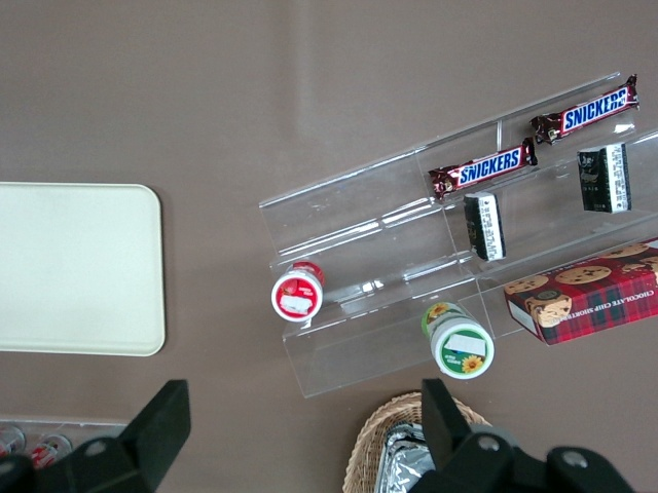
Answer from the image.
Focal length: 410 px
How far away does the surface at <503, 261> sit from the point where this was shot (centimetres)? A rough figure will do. 54
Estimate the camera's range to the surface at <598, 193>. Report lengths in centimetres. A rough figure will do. 43
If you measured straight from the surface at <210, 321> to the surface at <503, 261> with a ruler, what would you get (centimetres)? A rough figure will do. 42
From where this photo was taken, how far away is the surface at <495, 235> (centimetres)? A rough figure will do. 43
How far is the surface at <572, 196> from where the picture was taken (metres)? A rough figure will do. 0.55
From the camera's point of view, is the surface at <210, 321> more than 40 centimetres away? yes
